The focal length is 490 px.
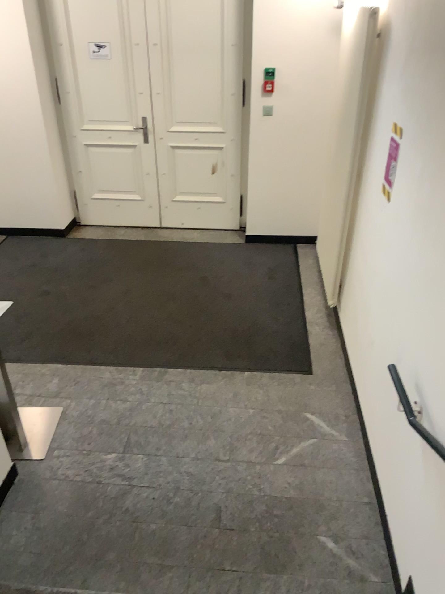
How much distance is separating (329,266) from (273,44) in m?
1.91

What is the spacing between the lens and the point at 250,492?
255 cm

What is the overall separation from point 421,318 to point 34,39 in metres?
4.23

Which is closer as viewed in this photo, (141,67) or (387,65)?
(387,65)

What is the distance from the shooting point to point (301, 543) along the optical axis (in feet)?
7.58

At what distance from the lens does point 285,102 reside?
432 cm

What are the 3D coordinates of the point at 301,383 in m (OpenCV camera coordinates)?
(0.53, 0.61, 3.24)

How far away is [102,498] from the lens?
2506mm

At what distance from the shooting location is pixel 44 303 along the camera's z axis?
4047mm

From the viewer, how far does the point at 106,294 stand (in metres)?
4.17

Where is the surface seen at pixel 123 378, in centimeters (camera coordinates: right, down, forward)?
(-66, 58, 328)

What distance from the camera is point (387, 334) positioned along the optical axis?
2.47 metres

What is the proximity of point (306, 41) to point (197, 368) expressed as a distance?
2829mm

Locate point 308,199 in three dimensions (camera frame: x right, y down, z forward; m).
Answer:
(0.85, -0.89, 4.83)

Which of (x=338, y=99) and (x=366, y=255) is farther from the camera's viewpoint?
(x=338, y=99)

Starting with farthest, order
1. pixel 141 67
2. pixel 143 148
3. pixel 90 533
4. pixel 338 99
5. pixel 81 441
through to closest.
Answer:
1. pixel 143 148
2. pixel 141 67
3. pixel 338 99
4. pixel 81 441
5. pixel 90 533

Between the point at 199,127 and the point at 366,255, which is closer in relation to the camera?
the point at 366,255

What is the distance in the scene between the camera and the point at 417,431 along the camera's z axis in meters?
1.92

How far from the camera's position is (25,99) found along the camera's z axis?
455 centimetres

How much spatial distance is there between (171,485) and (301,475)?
0.69m

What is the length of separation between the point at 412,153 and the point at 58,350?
2635 millimetres

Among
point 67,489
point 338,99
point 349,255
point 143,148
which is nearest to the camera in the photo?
point 67,489

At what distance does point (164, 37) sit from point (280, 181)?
5.40 ft
